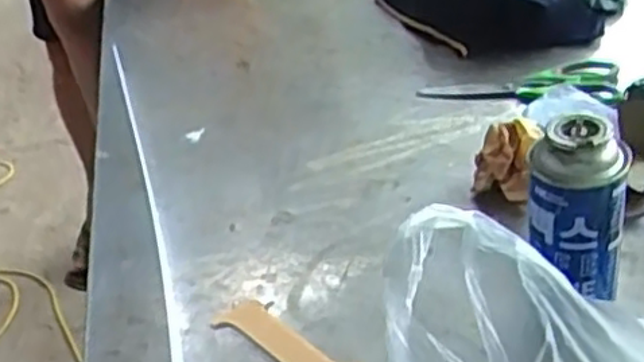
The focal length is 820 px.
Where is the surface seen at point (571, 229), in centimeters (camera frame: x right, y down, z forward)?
(16.6, 3.2, 53.2)

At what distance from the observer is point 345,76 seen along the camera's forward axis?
3.424 ft

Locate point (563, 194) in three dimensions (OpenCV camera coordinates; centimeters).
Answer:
(15.8, 0.9, 52.4)

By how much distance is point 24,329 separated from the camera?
1844 mm

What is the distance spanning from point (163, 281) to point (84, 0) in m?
0.705

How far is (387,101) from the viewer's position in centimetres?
98.2

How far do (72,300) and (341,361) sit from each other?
1378 mm

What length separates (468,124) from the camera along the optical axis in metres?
0.887

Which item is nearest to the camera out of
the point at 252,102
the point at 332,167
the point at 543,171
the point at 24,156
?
the point at 543,171

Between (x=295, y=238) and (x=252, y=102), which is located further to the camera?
(x=252, y=102)

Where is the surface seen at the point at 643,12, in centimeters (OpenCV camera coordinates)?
(44.0, -23.1, 109.9)

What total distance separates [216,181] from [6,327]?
46.24 inches

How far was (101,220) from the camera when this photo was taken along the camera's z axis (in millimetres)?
856

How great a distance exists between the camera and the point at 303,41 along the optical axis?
1102 mm

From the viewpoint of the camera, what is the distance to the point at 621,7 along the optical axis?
1096 millimetres

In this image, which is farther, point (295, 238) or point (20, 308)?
point (20, 308)

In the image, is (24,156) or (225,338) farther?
(24,156)

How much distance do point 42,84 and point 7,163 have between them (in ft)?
1.719

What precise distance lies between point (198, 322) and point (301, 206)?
0.172m

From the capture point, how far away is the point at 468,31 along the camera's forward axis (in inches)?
44.00

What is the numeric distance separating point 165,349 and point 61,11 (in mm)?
808

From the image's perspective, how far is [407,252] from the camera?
296mm

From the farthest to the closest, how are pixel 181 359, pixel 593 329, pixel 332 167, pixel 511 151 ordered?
pixel 332 167
pixel 511 151
pixel 181 359
pixel 593 329
